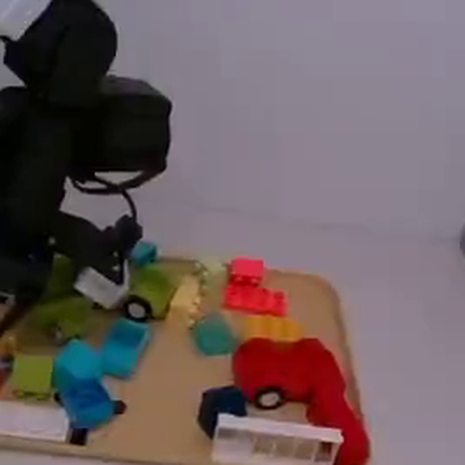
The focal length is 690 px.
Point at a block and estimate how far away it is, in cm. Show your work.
Pixel: (214, 337)
Endpoints: (202, 320), (225, 355)
Apparent span = √((225 - 202)² + (355 - 320)²) = 42 px
Real span ≈ 4.0 cm
Depth = focal length × real span / apparent span = 690 × 4.0 / 42 = 65.7 cm
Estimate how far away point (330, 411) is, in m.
0.56
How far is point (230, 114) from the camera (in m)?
0.79
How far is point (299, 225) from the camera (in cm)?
85.5
